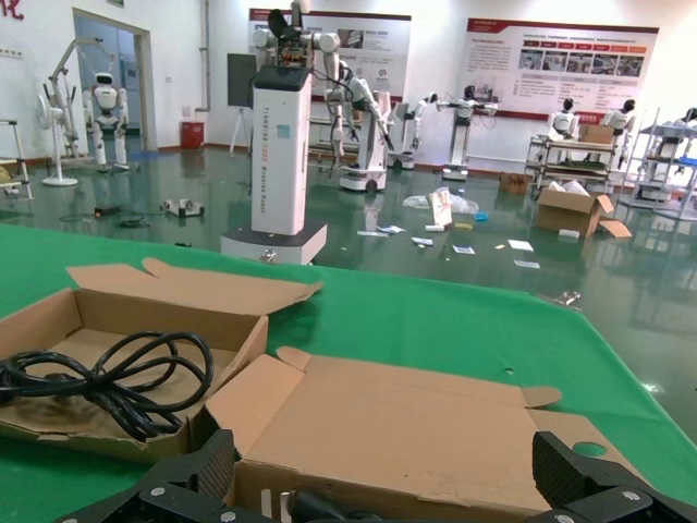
The point at column 551, row 246 has a depth from the camera of 3.922 metres.
The segment joining the plug at column 310, row 508 and the lid at column 414, row 426 has a length of 0.137 metres.
Measured from the camera, the plug at column 310, row 508 is 0.259 metres away.
